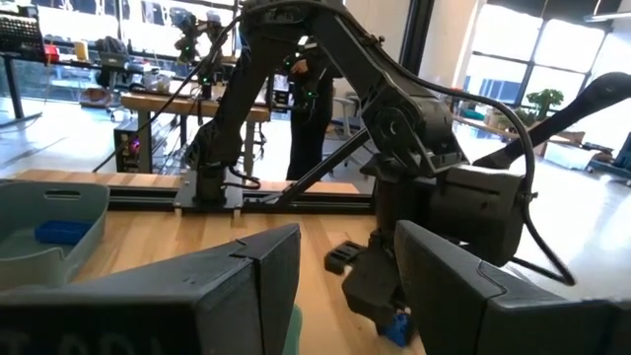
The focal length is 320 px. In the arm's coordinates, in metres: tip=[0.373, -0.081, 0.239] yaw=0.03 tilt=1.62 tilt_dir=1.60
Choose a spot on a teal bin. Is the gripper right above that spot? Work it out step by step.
Teal bin: at (44, 264)
Where the gripper would land: below the image
Error right in the image ≈ -0.281 m
Error up in the image ≈ 0.196 m
Image right, in the arm's axes = (cos(yaw), sin(yaw)) = (cos(0.03), sin(0.03)) = (1.000, 0.030)
Image up, in the arm's axes = (-sin(yaw), cos(yaw)) = (-0.030, 1.000)
Move = error right · image right + error up · image up = -0.281 · (1.000, 0.030) + 0.196 · (-0.030, 1.000) = (-0.287, 0.188) m
Target = tip + move = (0.373, -0.081) + (-0.287, 0.188) = (0.086, 0.107) m
Distance to move = √((-0.287)² + 0.188²) = 0.343 m
Lined up (within 0.02 m)? 0.343 ≥ 0.02, so no
